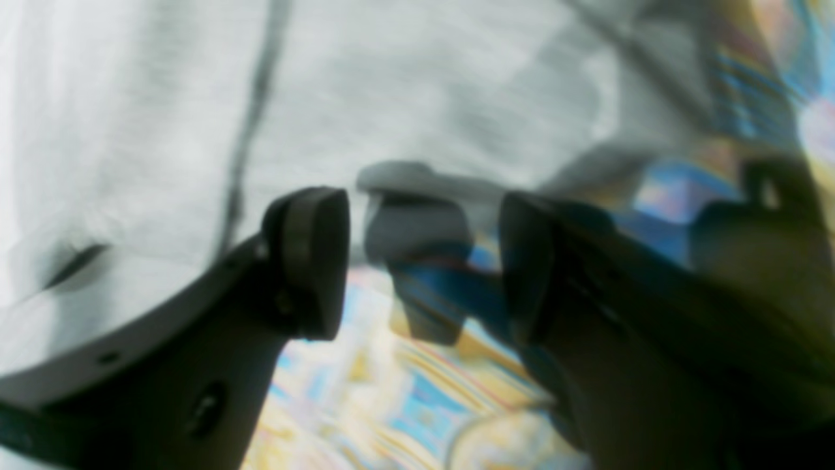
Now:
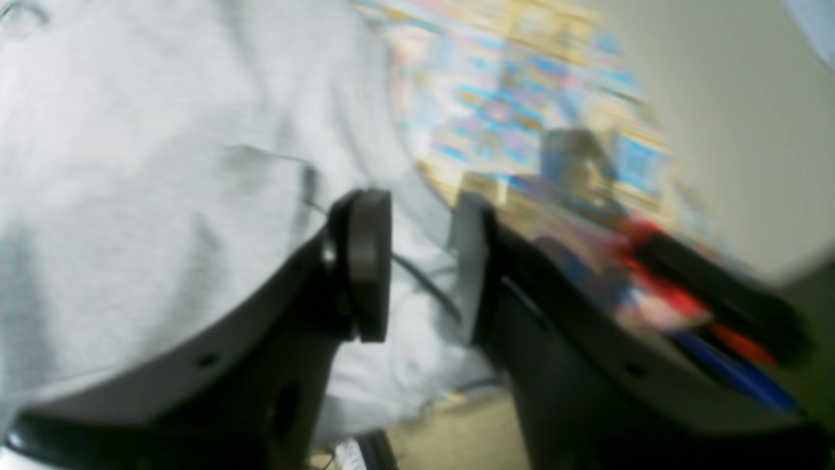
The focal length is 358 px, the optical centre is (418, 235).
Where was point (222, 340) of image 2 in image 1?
on the gripper
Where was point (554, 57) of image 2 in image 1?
out of view
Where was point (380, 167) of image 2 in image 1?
[655, 198]
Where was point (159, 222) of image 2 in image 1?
hidden
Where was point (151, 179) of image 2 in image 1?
[242, 196]
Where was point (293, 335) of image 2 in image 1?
on the gripper
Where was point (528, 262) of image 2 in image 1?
on the gripper
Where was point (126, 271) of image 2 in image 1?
hidden
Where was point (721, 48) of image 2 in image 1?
out of view
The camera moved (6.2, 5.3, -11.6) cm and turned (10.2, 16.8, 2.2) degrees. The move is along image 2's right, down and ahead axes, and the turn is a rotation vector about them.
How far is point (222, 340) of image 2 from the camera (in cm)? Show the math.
Same point in image 1: it moves with the camera, so can't triangulate
Depth by eye ≈ 6.2 cm
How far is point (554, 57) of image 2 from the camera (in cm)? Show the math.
Same point in image 1: out of view, so can't triangulate
Depth by eye ≈ 23.7 cm
